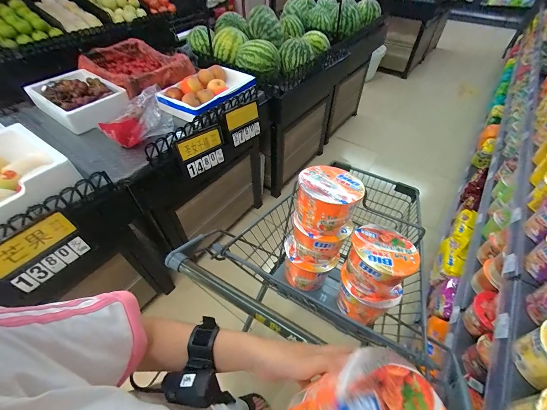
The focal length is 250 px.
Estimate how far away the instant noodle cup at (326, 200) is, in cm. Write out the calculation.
Edge pixels: (295, 197), (364, 197)
True size: about 15.7 cm
Size in pixels = 364 - 295 = 69 px
Distance from the camera = focal length * true size / size in pixels = 250 * 15.7 / 69 = 56.9 cm
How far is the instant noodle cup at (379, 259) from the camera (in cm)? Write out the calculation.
Edge pixels: (346, 260), (420, 260)
True size: about 17.4 cm
Size in pixels = 420 - 346 = 74 px
Distance from the camera = focal length * true size / size in pixels = 250 * 17.4 / 74 = 58.8 cm
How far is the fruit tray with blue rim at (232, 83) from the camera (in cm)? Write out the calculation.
Edge pixels: (163, 110), (253, 76)
True size: about 41.9 cm
Size in pixels = sqrt((253 - 163)^2 + (110 - 76)^2) = 96 px
Distance from the camera = focal length * true size / size in pixels = 250 * 41.9 / 96 = 109.1 cm
